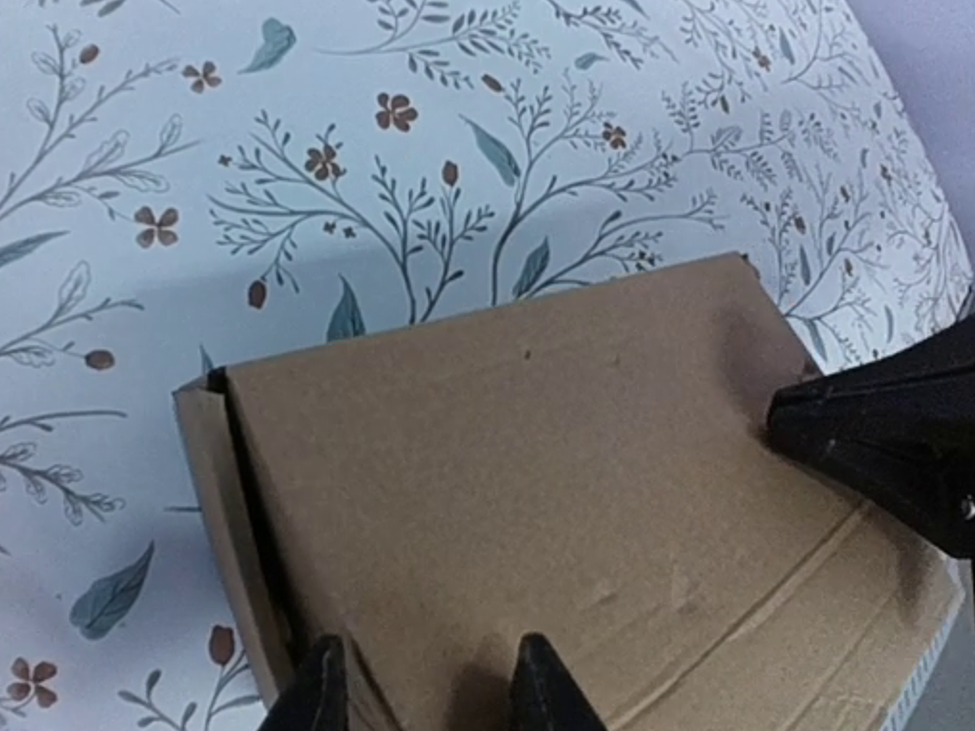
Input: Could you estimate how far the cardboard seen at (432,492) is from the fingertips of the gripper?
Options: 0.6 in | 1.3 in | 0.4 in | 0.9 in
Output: 1.3 in
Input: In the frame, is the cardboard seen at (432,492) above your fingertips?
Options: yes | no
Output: yes
